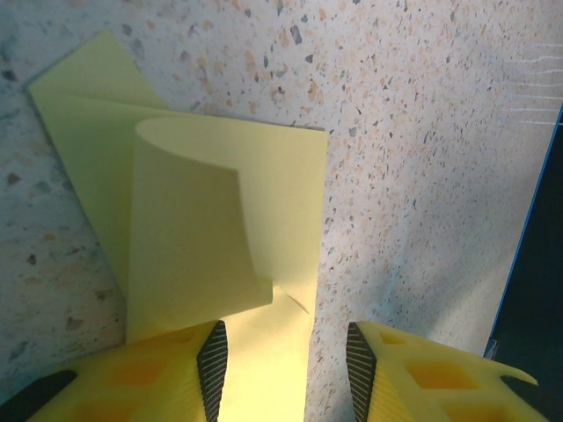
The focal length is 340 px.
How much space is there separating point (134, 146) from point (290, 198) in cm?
4.7

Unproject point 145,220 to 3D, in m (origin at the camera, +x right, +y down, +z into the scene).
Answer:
(-0.028, 0.002, 0.070)

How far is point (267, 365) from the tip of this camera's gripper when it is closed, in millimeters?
26

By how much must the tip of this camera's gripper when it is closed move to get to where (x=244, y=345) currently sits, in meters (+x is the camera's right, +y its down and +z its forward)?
(-0.012, 0.006, 0.008)

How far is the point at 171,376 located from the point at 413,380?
0.045 meters

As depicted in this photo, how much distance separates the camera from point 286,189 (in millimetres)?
97

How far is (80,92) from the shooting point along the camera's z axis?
5.7cm

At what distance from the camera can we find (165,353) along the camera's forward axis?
0.070 m

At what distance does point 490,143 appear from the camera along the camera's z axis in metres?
0.243

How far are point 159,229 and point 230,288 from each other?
1.08 inches

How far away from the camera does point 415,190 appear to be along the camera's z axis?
16.9 cm

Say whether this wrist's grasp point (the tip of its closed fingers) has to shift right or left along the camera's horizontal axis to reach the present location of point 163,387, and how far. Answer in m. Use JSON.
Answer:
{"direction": "left", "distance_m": 0.021}

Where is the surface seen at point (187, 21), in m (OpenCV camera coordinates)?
(-0.019, -0.037, 0.067)

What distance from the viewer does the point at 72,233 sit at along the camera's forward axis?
6.2cm

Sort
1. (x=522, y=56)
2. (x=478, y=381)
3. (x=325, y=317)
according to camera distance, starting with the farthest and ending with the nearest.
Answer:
(x=522, y=56), (x=325, y=317), (x=478, y=381)

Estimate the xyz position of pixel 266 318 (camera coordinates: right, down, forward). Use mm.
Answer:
(-4, 33, 104)

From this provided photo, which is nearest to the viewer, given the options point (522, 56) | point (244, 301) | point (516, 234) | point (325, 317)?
point (244, 301)

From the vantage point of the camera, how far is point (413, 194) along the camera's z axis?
0.168 metres

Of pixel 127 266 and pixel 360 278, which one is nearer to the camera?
pixel 127 266

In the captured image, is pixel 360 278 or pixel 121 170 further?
pixel 360 278

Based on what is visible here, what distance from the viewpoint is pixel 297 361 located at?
0.125m

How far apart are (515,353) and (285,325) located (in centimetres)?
63.5

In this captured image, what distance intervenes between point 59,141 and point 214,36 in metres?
0.037

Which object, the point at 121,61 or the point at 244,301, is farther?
the point at 244,301

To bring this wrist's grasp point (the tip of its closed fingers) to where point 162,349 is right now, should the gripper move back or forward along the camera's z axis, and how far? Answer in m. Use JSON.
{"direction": "back", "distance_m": 0.022}

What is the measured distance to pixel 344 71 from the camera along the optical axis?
0.106 meters

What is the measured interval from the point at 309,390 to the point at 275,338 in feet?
0.165
